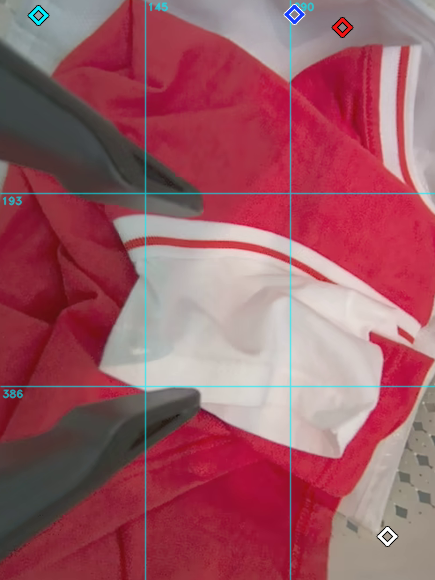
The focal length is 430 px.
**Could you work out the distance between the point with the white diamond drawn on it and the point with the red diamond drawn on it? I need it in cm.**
21.2

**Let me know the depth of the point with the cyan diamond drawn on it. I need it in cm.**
17.1

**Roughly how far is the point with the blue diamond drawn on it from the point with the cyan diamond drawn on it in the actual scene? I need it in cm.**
10.5

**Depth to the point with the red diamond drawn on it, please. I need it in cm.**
17.7

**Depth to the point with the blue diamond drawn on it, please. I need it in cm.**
17.7

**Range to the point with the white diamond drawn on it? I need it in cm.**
18.0

